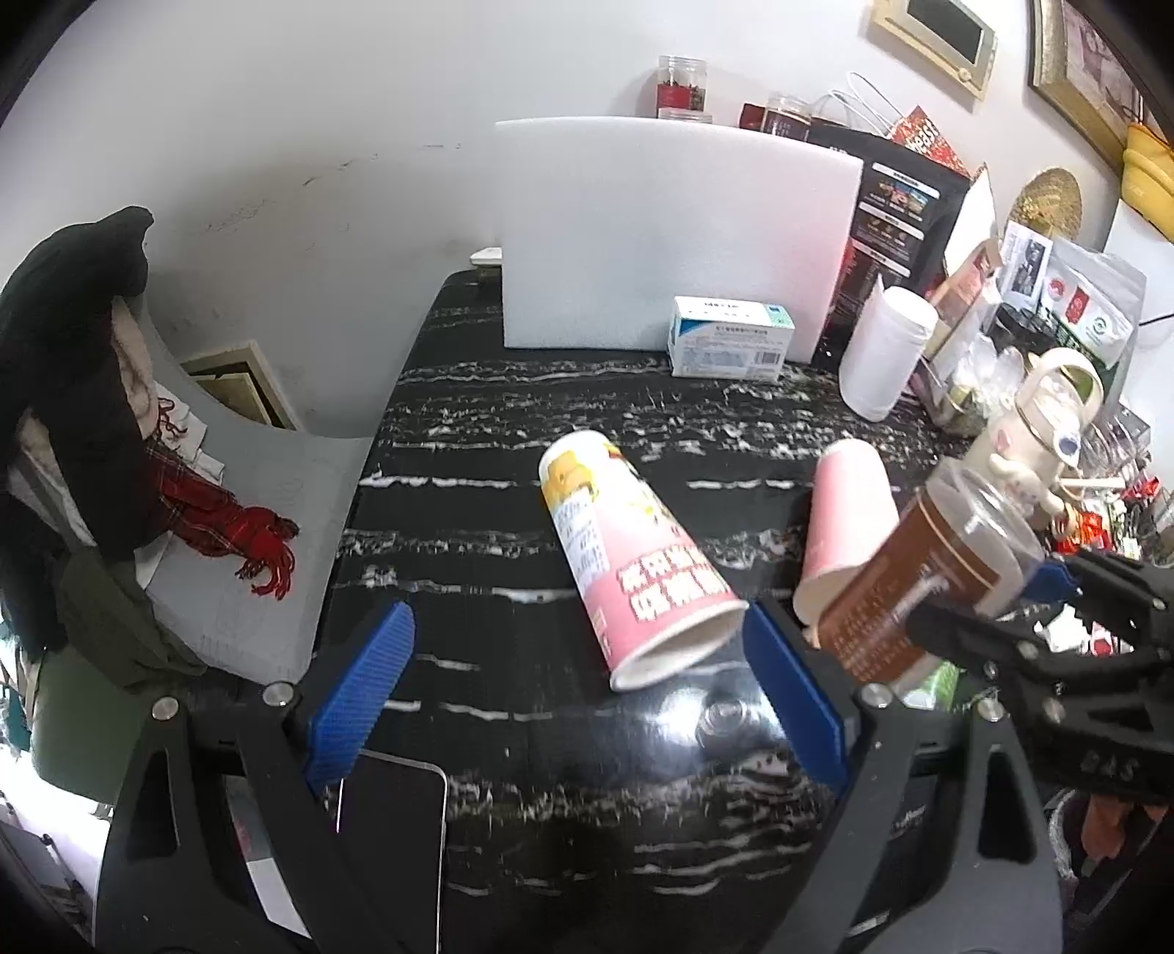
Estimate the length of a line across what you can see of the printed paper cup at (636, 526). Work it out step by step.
Actual span ≈ 17.2 cm
Edge pixels: (603, 434), (688, 668)
Span in the image = √((688 − 603)² + (668 − 434)²) = 249 px
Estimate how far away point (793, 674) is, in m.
0.083
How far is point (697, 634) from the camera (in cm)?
26.9
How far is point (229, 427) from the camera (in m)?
0.688
